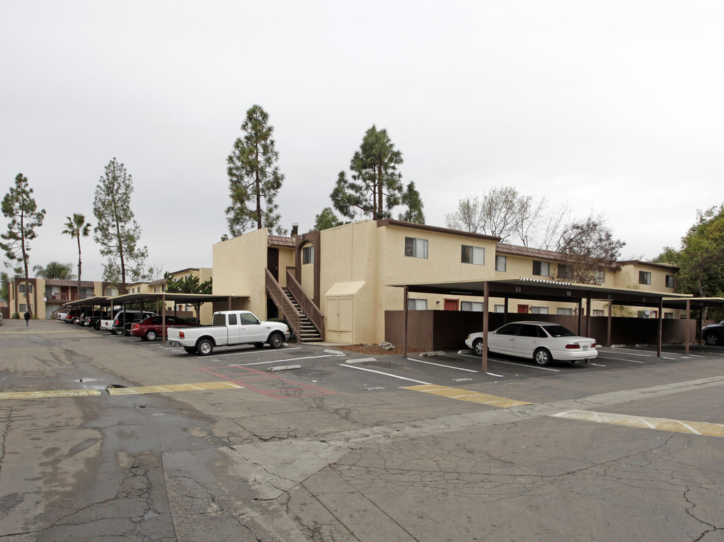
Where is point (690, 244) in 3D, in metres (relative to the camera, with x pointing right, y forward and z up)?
(26.82, 41.98, 2.16)

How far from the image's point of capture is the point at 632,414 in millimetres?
10095

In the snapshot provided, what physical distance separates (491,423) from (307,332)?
54.2 ft

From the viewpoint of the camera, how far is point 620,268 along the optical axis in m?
40.4

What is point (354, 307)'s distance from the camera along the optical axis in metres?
23.2

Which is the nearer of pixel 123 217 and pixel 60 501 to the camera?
pixel 60 501

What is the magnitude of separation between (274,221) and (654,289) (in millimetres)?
31607

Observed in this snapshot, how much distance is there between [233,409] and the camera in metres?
9.89

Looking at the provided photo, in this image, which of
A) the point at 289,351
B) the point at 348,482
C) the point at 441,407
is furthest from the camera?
the point at 289,351

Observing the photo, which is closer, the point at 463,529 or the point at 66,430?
the point at 463,529

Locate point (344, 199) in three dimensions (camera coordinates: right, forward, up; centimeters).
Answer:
(-144, 4079, 587)

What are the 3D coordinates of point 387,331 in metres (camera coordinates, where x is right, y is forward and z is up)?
(1.17, 23.04, -2.81)

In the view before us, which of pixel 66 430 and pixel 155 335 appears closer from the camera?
pixel 66 430

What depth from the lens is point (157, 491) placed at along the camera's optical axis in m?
5.15

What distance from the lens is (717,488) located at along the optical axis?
18.6 feet

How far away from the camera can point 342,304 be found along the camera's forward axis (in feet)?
78.7

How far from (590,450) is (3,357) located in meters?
20.8

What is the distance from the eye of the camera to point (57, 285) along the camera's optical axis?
74.2m

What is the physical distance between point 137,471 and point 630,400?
10806mm

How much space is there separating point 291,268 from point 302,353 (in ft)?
33.8

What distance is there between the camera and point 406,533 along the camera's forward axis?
14.4 ft

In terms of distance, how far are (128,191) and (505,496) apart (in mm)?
54557

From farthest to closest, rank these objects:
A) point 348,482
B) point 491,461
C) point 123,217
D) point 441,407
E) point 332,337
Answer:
point 123,217 → point 332,337 → point 441,407 → point 491,461 → point 348,482
